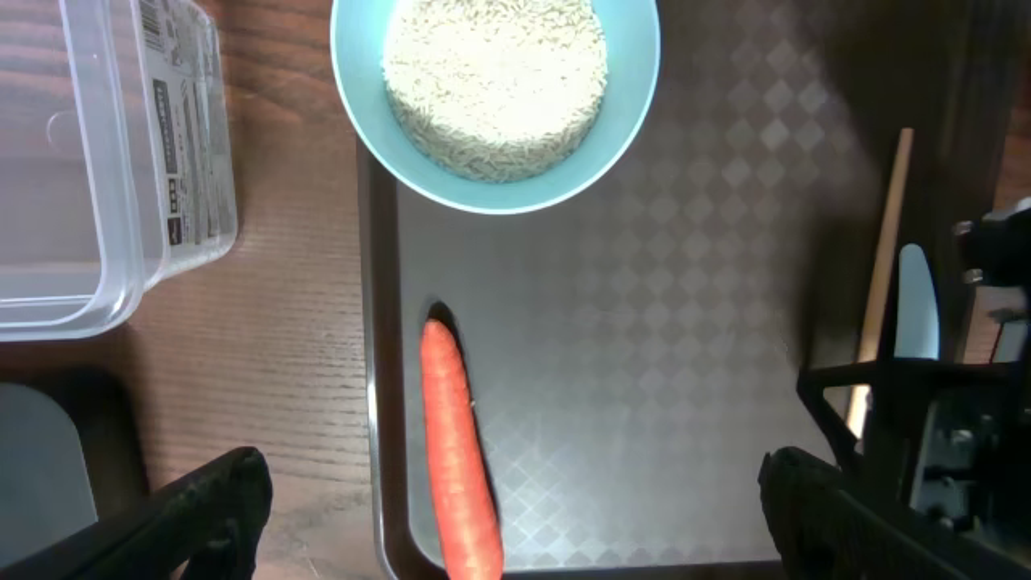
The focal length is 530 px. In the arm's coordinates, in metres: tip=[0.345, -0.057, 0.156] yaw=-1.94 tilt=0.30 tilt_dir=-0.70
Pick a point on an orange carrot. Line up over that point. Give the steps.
Orange carrot: pixel (463, 506)
Where the gripper would land: (484, 302)
Gap right in the picture ≈ -0.011 m
Gap up in the picture ≈ -0.096 m
Picture right, in the arm's axes = (cos(yaw), sin(yaw)) = (cos(-1.94), sin(-1.94)) = (-0.361, -0.933)
Picture up, in the arm's axes = (-sin(yaw), cos(yaw)) = (0.933, -0.361)
Move = gap right · picture right + gap up · picture up = -0.011 · (-0.361, -0.933) + (-0.096) · (0.933, -0.361) = (-0.086, 0.045) m
Target = tip + move = (0.345, -0.057) + (-0.086, 0.045) = (0.259, -0.012) m
Distance to move = √((-0.086)² + 0.045²) = 0.097 m
Lined up to begin with (within 0.02 m)? 0.097 ≥ 0.02, so no
